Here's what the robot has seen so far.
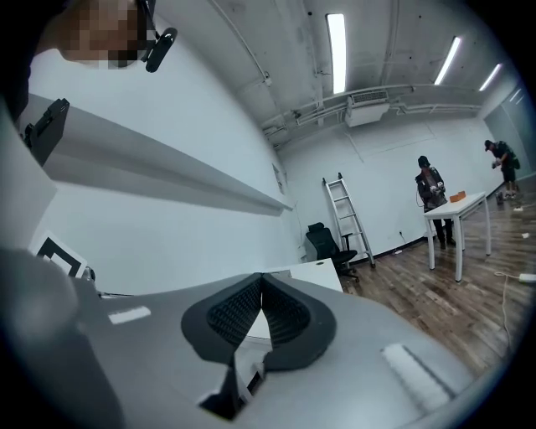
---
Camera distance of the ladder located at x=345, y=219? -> Approximately 2.38 m
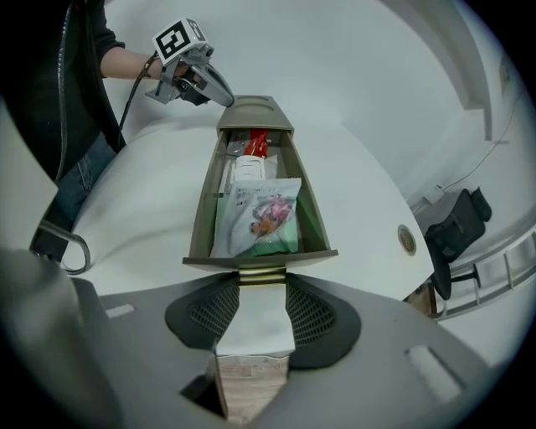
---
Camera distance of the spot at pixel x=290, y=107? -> Approximately 0.40 m
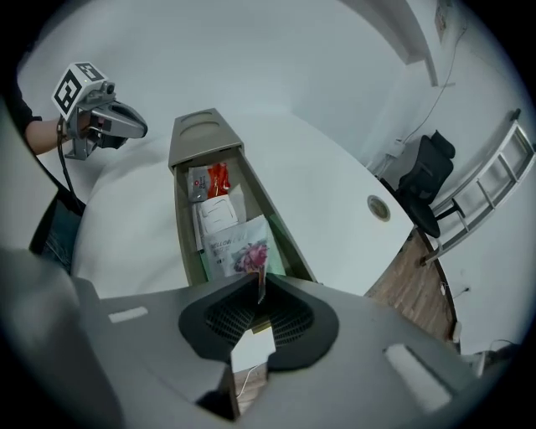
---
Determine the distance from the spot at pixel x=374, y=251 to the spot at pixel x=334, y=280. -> Approximately 0.10 m
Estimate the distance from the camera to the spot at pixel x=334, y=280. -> Approximately 0.15 m
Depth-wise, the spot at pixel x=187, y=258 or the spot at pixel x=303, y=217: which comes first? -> The spot at pixel x=187, y=258
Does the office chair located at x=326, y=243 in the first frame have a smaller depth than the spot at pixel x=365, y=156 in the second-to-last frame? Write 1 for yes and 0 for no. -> 0
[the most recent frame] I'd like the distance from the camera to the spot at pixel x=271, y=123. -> Approximately 0.38 m
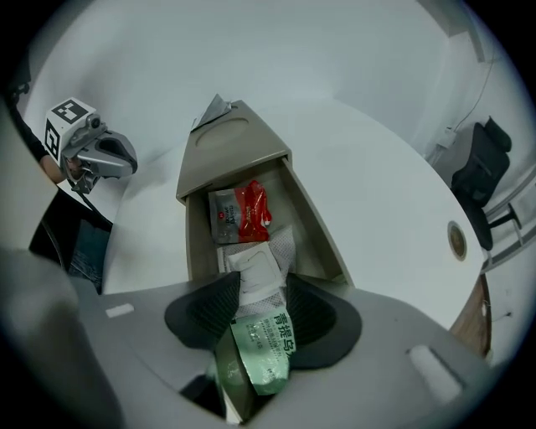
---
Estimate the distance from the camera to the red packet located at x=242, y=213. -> Approximately 0.13 m
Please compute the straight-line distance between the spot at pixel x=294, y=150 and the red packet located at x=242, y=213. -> Approximately 0.15 m
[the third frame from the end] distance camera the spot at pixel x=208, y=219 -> Approximately 0.11 m
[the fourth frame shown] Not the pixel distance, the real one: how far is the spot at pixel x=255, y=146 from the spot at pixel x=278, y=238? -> Approximately 0.09 m
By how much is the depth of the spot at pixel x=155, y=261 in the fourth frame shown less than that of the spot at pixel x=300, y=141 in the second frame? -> 0.13 m
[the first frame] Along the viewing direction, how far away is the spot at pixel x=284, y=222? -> Approximately 2.14 m
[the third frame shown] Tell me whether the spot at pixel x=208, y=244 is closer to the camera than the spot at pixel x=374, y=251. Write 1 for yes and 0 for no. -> 1
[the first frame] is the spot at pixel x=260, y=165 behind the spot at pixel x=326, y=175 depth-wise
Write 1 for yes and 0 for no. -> 0
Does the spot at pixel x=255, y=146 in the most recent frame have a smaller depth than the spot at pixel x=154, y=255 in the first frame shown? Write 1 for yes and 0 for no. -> 1
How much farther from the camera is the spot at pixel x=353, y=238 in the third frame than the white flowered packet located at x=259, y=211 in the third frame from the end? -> 0.06 m
